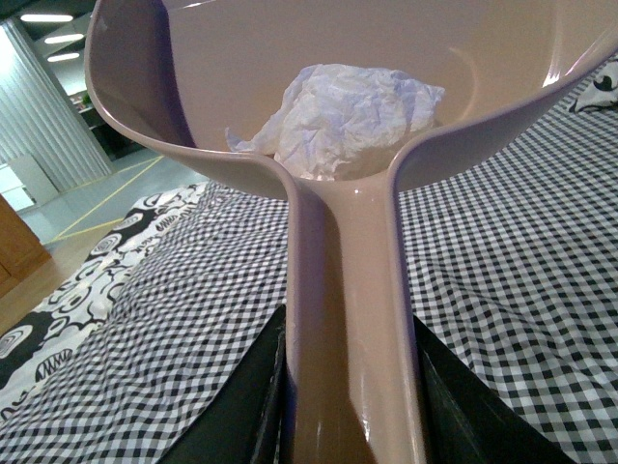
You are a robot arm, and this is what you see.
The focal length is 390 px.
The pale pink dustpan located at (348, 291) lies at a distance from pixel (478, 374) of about 0.441 m.
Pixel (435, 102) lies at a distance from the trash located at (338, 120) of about 0.042 m.
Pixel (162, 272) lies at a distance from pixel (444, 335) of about 0.618 m.
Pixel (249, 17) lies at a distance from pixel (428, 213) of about 0.674 m.
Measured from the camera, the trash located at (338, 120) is 0.150 m away.
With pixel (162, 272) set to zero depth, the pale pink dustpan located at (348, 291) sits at -0.766 m.
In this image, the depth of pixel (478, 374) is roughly 0.464 m.
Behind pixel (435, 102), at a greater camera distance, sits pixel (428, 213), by 0.659 m.
